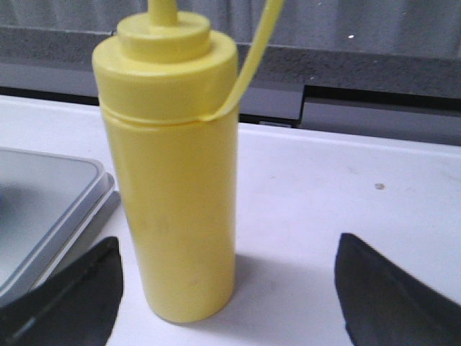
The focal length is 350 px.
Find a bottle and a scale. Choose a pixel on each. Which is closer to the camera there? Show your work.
Bottle: at (166, 72), depth ≈ 13.4 cm
Scale: at (52, 194), depth ≈ 27.3 cm
Depths: 13.4 < 27.3
Closer: bottle
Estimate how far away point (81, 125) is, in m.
0.438
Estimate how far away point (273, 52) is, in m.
0.374
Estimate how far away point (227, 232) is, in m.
0.199
